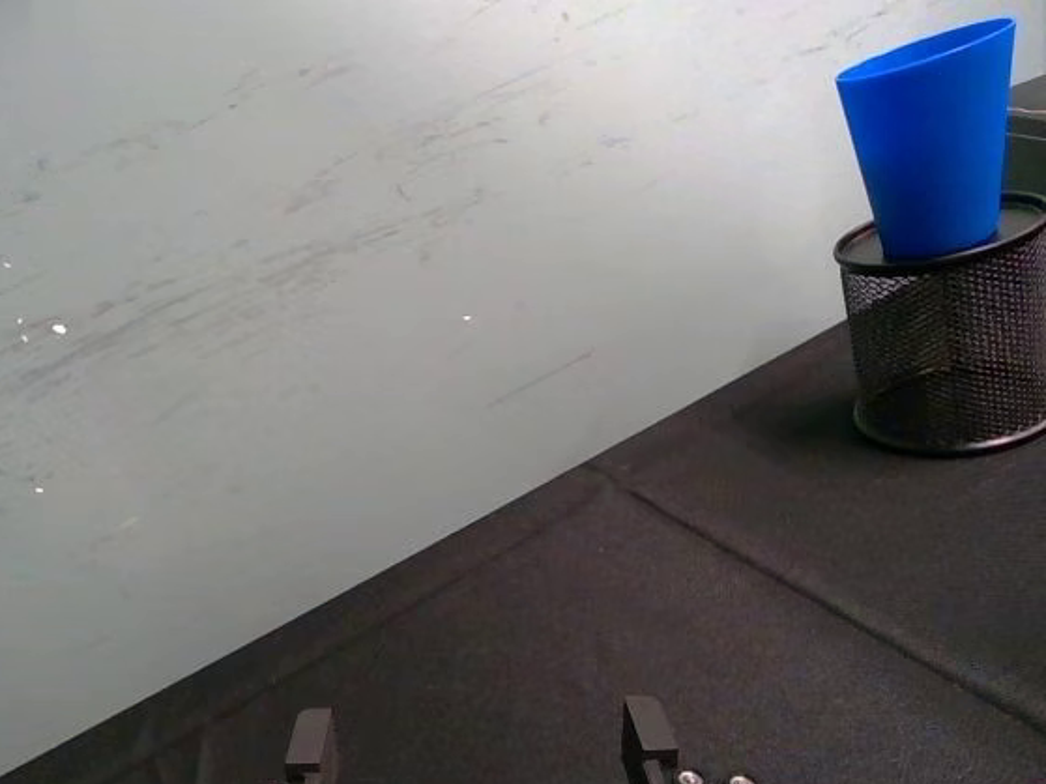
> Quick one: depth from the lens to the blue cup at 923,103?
Approx. 11.3 inches.
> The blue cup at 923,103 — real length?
Approx. 3.7 inches.
